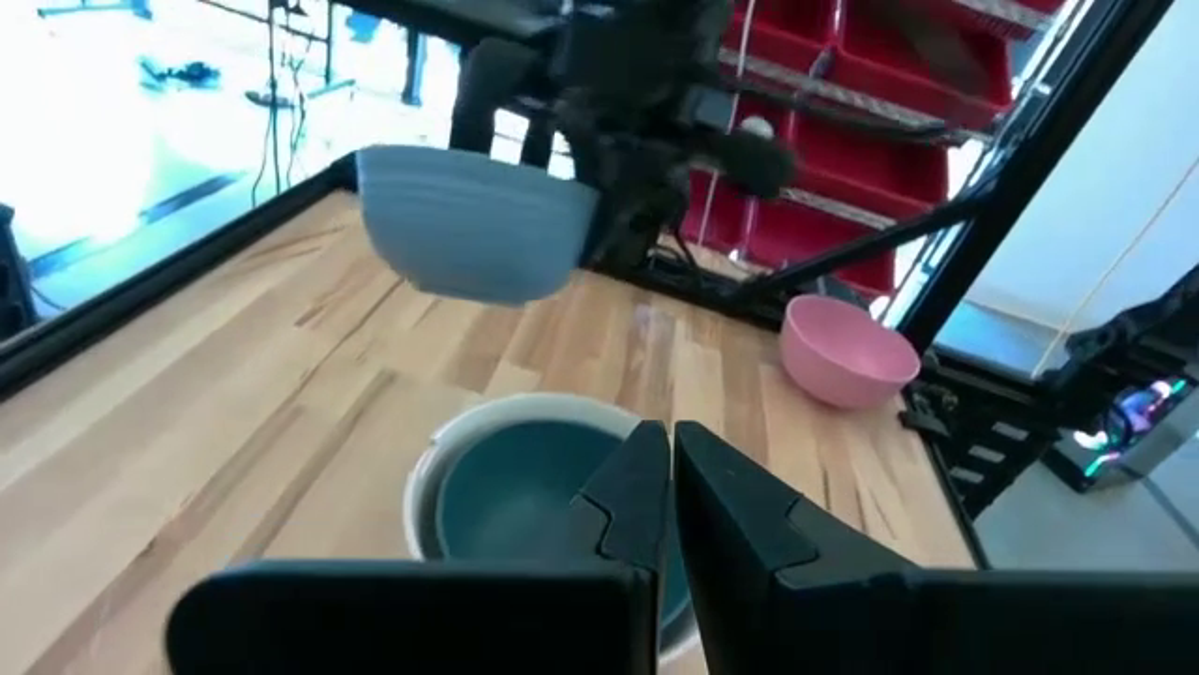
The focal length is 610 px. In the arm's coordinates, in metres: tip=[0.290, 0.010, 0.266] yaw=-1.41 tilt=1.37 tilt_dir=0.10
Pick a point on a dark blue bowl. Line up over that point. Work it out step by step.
Dark blue bowl: pixel (514, 480)
Going straight down, the gripper lands: below the picture
Gap right in the picture ≈ -0.012 m
Gap up in the picture ≈ 0.188 m
Picture right, in the arm's axes = (cos(yaw), sin(yaw)) = (cos(-1.41), sin(-1.41)) = (0.160, -0.987)
Picture up, in the arm's axes = (-sin(yaw), cos(yaw)) = (0.987, 0.160)
Move = gap right × picture right + gap up × picture up = -0.012 × (0.160, -0.987) + 0.188 × (0.987, 0.160) = (0.184, 0.042) m
New position = tip + move = (0.290, 0.010) + (0.184, 0.042) = (0.474, 0.052) m
Distance to move = √(0.184² + 0.042²) = 0.189 m
Lined up to begin with (within 0.02 m)? 0.189 ≥ 0.02, so no
